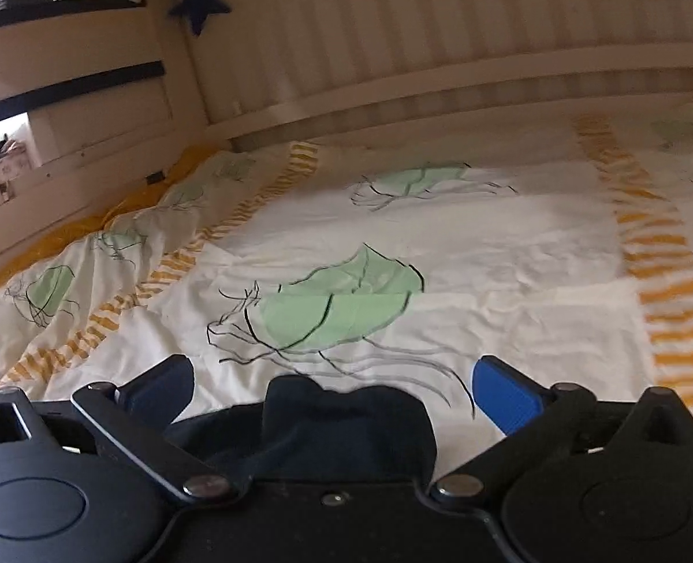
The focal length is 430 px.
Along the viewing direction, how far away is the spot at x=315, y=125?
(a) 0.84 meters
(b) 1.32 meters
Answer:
b
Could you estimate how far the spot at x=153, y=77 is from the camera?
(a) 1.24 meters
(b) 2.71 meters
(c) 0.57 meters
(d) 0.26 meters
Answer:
a
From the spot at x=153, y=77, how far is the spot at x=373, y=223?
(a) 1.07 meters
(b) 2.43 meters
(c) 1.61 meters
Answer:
a
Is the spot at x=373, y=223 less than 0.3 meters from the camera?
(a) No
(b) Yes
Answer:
a
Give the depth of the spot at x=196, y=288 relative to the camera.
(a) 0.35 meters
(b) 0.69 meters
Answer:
b
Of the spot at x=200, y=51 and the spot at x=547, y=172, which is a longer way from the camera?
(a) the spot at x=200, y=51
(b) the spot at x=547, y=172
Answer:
a
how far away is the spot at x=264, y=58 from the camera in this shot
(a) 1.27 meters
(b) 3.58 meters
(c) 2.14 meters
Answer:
a
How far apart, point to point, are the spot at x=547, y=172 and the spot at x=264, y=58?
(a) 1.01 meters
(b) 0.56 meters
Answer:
a
